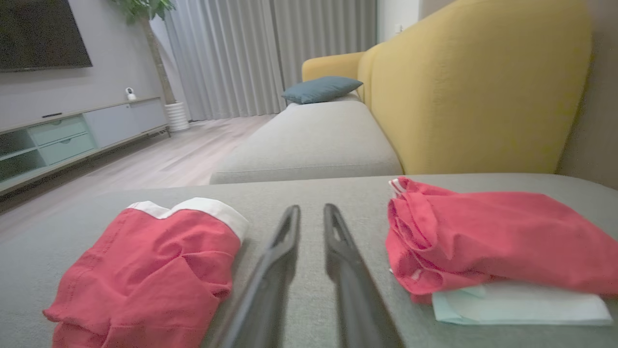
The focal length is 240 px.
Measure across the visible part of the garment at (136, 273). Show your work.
Actual size ≈ 15.2 cm
Endpoints: (65, 273), (230, 273)
Size in pixels = 230 - 65 = 165 px
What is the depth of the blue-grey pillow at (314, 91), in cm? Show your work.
Actual size ≈ 54.9 cm
Endpoints: (286, 99), (358, 80)
Size in pixels = √((358 - 286)² + (99 - 80)²) = 74 px
Depth = focal length · actual size / size in pixels = 240 · 54.9 / 74 = 178.1 cm
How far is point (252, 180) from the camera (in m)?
0.67
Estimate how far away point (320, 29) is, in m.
3.28
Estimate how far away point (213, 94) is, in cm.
381.3
